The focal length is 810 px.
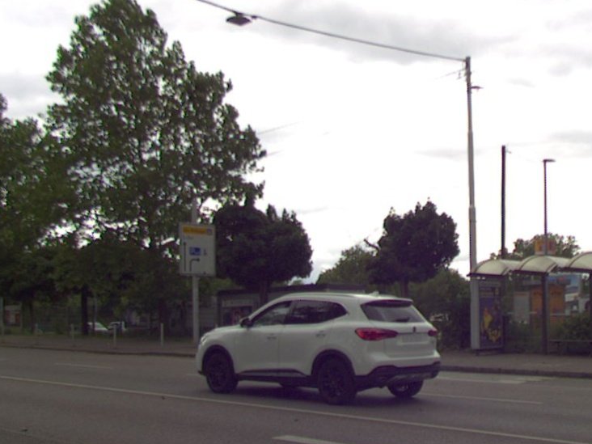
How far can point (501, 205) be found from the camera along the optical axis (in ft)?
85.3

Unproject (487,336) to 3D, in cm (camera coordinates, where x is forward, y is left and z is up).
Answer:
(1143, -278, -160)

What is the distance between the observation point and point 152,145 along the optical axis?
34491 millimetres

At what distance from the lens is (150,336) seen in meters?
38.2

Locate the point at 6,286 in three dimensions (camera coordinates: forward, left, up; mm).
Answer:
(45546, 15505, -3510)

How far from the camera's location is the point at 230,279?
102 ft

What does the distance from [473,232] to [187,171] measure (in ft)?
43.7

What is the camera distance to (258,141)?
34818 millimetres

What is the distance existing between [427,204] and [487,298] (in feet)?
15.2

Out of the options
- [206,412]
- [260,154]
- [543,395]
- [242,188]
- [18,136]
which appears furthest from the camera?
[18,136]

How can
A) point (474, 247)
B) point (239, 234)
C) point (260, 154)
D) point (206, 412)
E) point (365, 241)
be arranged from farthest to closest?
point (260, 154) > point (239, 234) > point (365, 241) > point (474, 247) > point (206, 412)

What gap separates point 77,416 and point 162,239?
77.9 feet

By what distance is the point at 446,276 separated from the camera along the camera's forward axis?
2501 centimetres

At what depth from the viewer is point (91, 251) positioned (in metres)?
36.0

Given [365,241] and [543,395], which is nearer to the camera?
[543,395]

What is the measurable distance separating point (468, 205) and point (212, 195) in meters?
12.7

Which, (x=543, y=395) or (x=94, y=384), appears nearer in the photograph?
(x=543, y=395)

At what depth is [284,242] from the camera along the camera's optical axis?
101 ft

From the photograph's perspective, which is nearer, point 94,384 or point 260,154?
point 94,384

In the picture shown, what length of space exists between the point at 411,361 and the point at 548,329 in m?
14.0

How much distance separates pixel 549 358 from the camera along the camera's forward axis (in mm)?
21475

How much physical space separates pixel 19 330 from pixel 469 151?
103 feet

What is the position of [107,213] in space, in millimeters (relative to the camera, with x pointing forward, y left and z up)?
(31865, 7062, 285)
